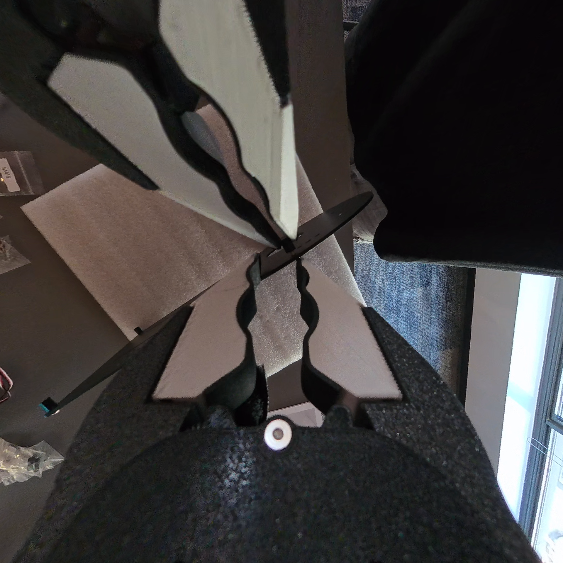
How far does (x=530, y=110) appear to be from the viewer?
0.659 feet

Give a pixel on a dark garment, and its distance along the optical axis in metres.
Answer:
(456, 122), 0.260 metres

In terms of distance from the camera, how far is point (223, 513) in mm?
41

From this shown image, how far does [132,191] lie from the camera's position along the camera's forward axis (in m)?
0.25

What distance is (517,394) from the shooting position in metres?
1.45

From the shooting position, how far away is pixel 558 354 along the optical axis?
136.4 centimetres

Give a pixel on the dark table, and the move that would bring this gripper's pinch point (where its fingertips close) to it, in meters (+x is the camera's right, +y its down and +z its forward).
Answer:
(45,304), offset (-0.266, 0.041, 0.114)

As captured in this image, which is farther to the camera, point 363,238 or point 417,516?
point 363,238

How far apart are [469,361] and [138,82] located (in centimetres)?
217.0

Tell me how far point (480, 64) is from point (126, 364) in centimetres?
36.1

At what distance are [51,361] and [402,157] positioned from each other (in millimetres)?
531

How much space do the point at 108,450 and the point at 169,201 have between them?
0.26 meters

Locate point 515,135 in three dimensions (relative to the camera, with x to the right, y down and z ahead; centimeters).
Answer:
(21.5, -13.4, 21.7)

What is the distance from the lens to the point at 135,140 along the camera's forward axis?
0.276ft

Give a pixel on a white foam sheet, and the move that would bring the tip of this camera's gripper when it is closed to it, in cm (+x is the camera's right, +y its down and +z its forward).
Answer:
(137, 237), offset (-16.0, -3.4, 11.0)

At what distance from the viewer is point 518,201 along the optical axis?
23.4 cm

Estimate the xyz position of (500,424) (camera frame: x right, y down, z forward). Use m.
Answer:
(1.393, 0.909, 1.505)

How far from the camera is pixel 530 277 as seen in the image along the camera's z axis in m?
1.27

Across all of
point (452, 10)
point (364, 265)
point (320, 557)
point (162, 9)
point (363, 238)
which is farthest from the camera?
point (364, 265)

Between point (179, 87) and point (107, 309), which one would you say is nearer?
point (179, 87)
